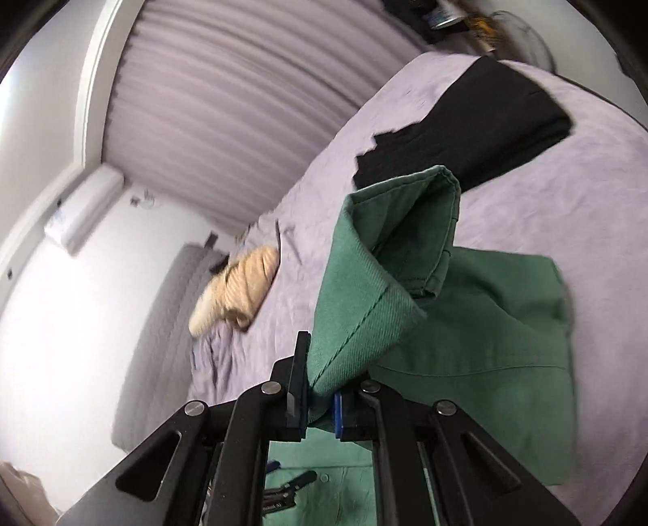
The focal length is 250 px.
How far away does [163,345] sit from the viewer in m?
1.326

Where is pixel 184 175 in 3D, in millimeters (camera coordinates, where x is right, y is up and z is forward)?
(-1122, 840, 1774)

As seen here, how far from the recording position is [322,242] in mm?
748

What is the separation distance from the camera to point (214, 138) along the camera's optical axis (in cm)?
149.6

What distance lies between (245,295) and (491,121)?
3.073 feet

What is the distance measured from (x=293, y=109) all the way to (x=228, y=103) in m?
0.444

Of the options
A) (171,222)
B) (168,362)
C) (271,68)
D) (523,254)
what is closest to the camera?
(523,254)

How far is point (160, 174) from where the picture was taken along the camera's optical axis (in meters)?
1.746

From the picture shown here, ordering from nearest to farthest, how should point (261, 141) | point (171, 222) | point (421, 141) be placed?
point (421, 141), point (261, 141), point (171, 222)

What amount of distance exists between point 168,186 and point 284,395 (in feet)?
7.876

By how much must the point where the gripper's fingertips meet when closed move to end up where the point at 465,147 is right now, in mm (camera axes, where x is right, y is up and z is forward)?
(226, 233, 167)

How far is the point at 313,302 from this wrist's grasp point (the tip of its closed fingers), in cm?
49.4

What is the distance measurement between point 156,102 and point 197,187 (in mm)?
869

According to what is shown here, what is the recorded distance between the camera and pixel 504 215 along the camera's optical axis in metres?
0.261

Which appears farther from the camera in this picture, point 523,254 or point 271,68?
point 271,68

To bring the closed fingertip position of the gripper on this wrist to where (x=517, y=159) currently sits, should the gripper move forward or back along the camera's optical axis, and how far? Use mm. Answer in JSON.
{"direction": "forward", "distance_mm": 103}

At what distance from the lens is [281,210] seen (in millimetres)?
1417

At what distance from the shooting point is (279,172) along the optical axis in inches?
68.66

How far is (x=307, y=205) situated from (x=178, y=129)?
1306mm

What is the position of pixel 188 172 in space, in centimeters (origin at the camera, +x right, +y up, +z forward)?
(-107.0, 85.4, 174.3)

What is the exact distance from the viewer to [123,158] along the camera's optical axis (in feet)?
5.073

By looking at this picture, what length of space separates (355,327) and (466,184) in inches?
13.69

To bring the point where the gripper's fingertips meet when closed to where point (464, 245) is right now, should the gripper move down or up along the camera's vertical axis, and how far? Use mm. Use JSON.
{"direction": "up", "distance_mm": 78}

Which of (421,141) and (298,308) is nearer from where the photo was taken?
(421,141)

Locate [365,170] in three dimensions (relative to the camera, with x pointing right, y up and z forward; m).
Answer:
(0.094, 0.206, 0.458)

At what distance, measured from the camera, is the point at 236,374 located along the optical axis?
3.032ft

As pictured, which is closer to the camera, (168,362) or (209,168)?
(168,362)
